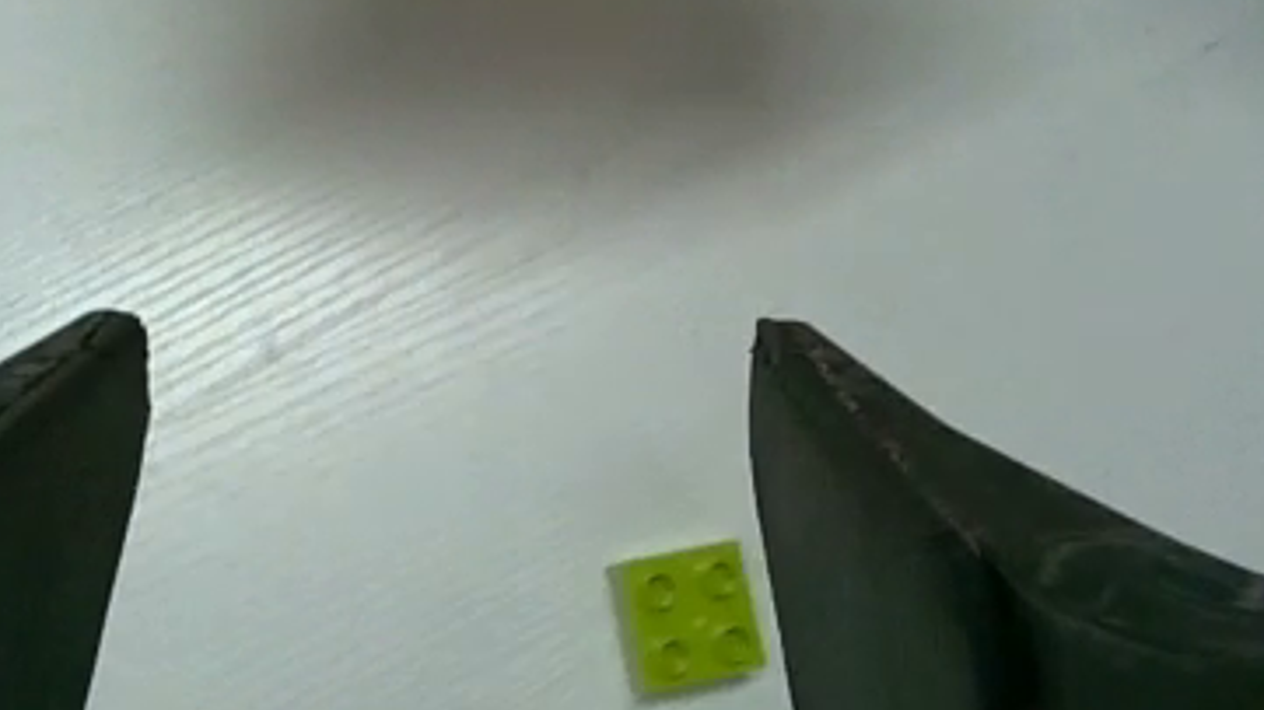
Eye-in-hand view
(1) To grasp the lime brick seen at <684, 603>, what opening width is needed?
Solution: 3.3 cm
